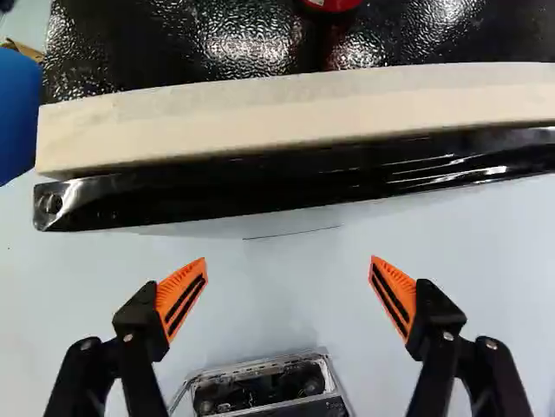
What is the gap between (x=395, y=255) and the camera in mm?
945

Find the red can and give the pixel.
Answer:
(334,4)

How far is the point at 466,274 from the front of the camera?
0.951 m

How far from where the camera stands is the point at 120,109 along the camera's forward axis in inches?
5.68

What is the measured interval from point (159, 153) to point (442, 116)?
20.4 cm

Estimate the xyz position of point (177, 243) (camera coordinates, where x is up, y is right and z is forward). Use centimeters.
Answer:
(-11.1, -46.8, 89.3)

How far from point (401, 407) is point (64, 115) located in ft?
4.315

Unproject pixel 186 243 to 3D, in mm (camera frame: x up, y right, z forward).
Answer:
(-111, -433, 897)

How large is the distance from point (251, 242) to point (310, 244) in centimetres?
26.0

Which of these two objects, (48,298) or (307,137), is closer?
(307,137)

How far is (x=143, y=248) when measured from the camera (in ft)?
2.902

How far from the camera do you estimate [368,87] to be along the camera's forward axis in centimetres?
15.1

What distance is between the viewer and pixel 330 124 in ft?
0.479

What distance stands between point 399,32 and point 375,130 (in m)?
0.092

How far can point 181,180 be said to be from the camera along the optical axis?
0.148 metres

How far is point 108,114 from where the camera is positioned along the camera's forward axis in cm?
14.4

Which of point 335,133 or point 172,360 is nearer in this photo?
point 335,133

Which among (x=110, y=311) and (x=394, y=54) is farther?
(x=110, y=311)
